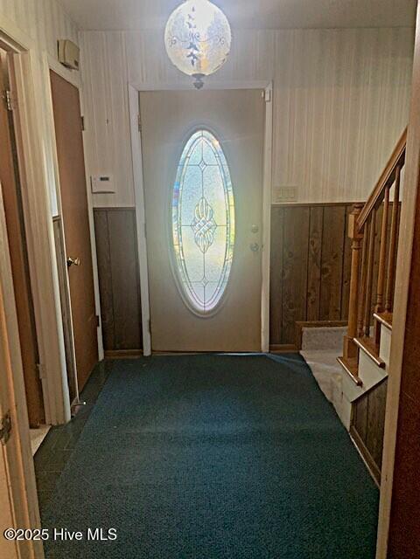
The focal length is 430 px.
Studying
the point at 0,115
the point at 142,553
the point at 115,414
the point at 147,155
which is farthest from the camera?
the point at 147,155

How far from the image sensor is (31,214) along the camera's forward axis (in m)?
2.22

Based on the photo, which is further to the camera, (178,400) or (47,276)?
(178,400)

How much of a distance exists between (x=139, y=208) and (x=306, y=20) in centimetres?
170

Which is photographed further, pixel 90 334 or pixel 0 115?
pixel 90 334

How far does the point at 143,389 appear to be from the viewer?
9.58 feet

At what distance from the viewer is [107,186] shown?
317cm

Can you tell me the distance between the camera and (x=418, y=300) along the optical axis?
929 mm

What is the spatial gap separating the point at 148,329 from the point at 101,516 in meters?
1.71

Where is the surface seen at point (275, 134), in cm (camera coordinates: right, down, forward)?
(48, -106, 312)

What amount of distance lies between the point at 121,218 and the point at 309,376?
1814 millimetres

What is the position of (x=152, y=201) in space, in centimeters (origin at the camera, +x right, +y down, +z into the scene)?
(-43, -59, 322)

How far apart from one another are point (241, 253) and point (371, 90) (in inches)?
59.4

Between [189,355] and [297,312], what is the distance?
3.09ft

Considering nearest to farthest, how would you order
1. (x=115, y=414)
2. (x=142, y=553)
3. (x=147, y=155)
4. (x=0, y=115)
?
1. (x=142, y=553)
2. (x=0, y=115)
3. (x=115, y=414)
4. (x=147, y=155)

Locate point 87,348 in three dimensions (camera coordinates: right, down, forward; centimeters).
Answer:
(-88, 50, 309)

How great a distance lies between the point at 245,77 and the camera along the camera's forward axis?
3.04 m

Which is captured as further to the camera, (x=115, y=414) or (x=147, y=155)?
(x=147, y=155)

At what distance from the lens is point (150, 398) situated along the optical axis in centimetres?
279

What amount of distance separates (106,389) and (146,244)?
3.66ft

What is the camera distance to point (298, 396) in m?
2.78

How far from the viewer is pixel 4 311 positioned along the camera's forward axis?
0.85 metres

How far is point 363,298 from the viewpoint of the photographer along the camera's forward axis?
8.43 feet
